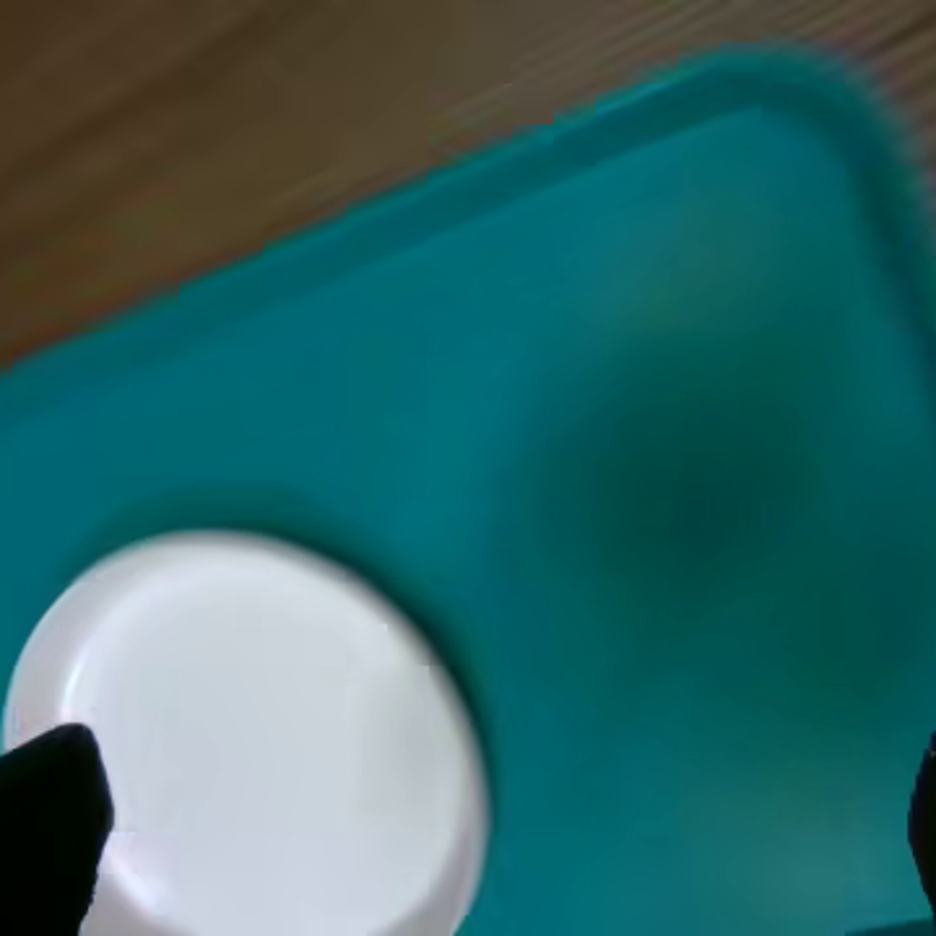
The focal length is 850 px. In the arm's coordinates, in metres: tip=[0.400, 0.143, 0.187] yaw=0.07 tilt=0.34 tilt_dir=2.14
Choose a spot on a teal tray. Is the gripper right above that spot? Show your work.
Teal tray: at (591, 388)
Spot straight below the gripper: (602, 492)
Error right in the picture ≈ -0.005 m
Error up in the picture ≈ 0.034 m
Picture right, in the arm's axes = (cos(yaw), sin(yaw)) = (cos(0.07), sin(0.07)) = (0.998, 0.070)
Picture up, in the arm's axes = (-sin(yaw), cos(yaw)) = (-0.070, 0.998)
Move = error right * picture right + error up * picture up = -0.005 * (0.998, 0.070) + 0.034 * (-0.070, 0.998) = (-0.007, 0.034) m
New position = tip + move = (0.400, 0.143) + (-0.007, 0.034) = (0.393, 0.177) m
Length of the move = sqrt((-0.007)^2 + 0.034^2) = 0.035 m
Lined up (within 0.02 m)? 0.035 >= 0.02, so no
